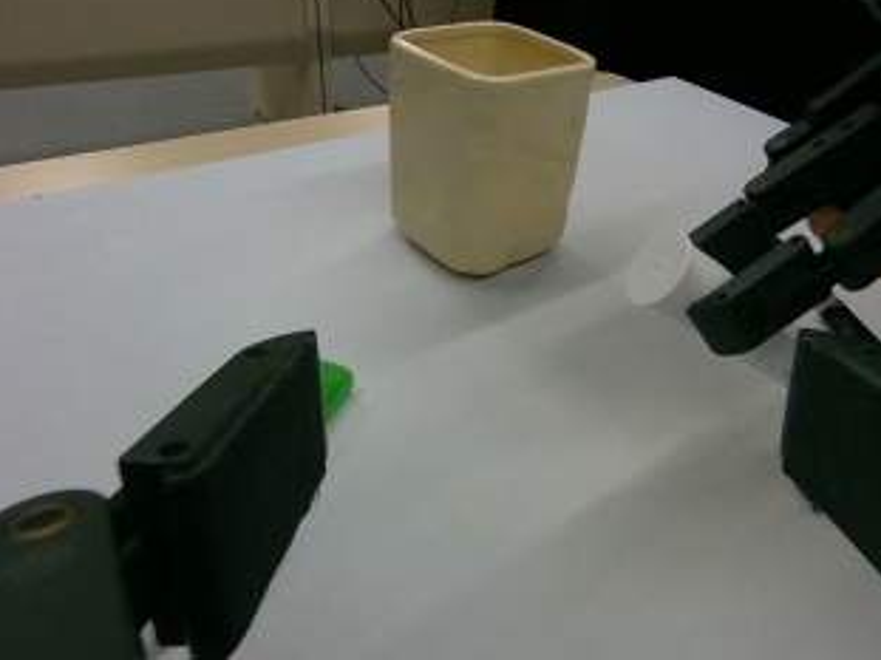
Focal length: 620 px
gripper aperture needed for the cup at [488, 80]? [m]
0.097 metres wide.
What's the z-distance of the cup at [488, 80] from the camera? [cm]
Depth: 26.7 centimetres.
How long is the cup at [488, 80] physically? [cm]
It comes to about 14.0 centimetres.
